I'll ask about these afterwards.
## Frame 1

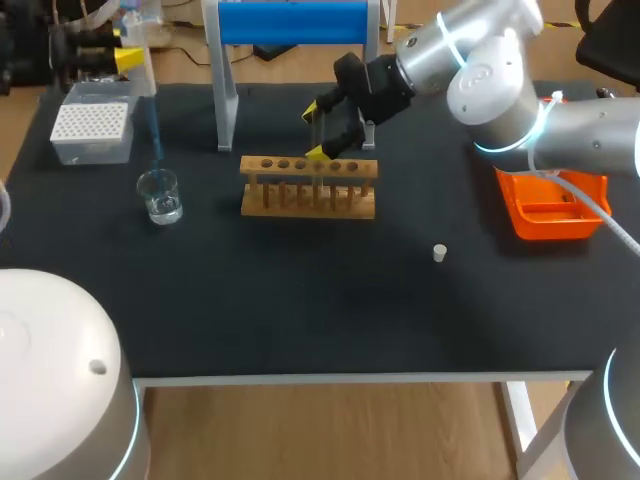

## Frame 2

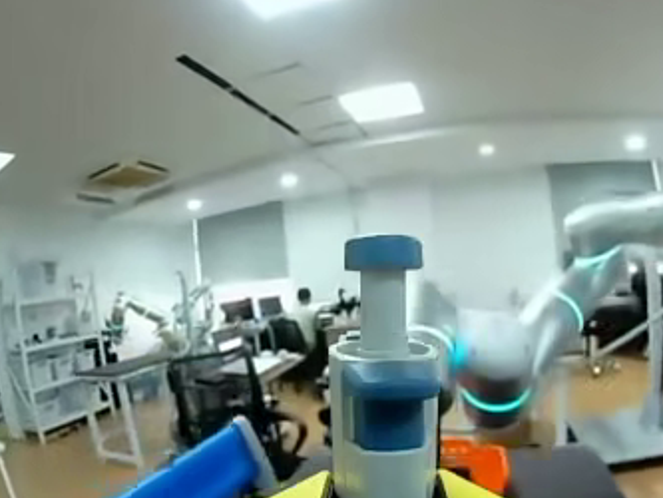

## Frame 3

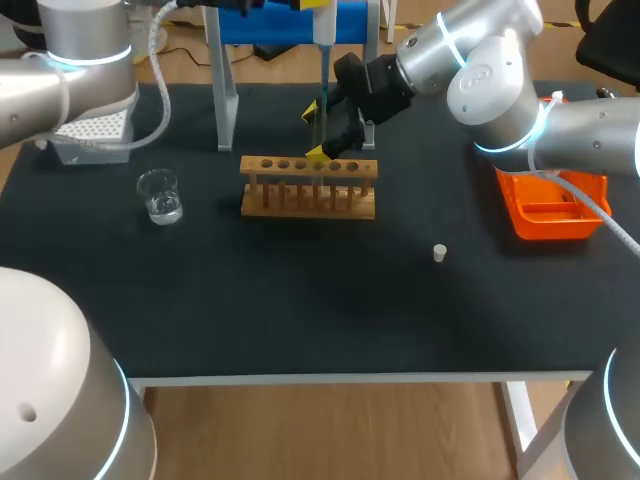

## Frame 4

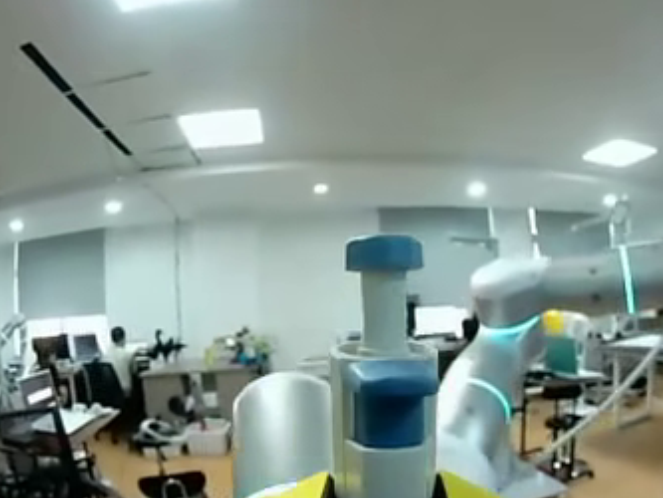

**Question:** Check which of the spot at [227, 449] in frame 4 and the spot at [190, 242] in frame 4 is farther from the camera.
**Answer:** spot at [190, 242] in frame 4

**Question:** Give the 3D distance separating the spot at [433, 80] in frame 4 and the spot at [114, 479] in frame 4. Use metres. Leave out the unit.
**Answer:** 3.77

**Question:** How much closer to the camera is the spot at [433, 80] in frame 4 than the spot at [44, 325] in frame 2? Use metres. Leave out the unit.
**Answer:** 1.32

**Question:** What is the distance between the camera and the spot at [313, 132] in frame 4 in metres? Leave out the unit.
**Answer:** 3.43

